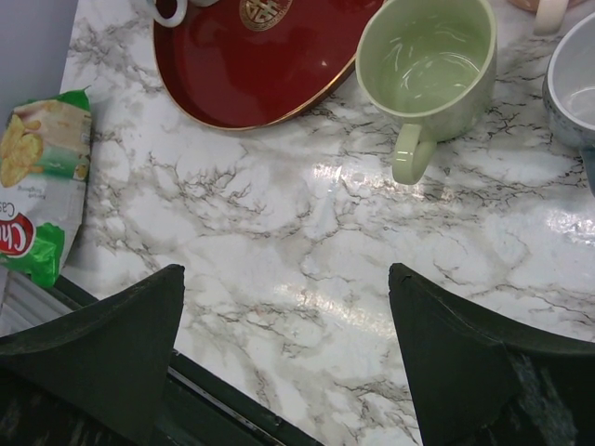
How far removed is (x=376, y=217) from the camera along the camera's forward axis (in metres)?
0.33

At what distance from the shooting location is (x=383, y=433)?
0.32 metres

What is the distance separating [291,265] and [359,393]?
135 mm

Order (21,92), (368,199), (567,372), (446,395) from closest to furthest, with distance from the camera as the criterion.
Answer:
1. (567,372)
2. (446,395)
3. (368,199)
4. (21,92)

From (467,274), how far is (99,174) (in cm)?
49.8

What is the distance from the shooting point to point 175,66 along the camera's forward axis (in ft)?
1.48

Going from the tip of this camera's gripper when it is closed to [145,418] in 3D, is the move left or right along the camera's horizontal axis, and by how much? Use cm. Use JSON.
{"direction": "left", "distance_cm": 4.1}

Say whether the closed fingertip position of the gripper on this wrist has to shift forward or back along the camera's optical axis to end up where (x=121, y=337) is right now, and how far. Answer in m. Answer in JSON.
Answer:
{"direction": "back", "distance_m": 0.054}

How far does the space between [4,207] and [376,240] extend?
480 millimetres

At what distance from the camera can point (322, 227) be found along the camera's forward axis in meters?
0.35

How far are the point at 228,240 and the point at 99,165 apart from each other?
0.26 metres

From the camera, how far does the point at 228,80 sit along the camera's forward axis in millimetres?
414

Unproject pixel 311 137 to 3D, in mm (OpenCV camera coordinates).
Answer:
(12, -87, 365)

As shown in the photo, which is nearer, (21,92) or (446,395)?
(446,395)

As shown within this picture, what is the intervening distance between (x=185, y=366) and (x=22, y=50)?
1.777 ft

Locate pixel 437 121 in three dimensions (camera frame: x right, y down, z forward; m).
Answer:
(0.091, -0.069, 0.241)

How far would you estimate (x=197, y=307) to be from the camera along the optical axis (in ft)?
1.40

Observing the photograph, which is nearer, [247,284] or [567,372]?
[567,372]

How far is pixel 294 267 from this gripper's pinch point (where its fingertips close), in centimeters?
22.0

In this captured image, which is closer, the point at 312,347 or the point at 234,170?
the point at 312,347

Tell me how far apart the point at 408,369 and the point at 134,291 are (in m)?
0.09

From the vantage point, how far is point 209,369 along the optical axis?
0.41 metres

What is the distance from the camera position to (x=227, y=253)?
1.340ft

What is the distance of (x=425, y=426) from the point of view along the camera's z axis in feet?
0.35

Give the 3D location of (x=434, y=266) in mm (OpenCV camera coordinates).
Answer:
(113, 34, 305)

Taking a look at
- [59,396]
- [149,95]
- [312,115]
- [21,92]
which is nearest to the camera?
[59,396]

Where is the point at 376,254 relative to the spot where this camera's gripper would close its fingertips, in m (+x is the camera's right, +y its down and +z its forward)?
(0.074, 0.007, 0.180)
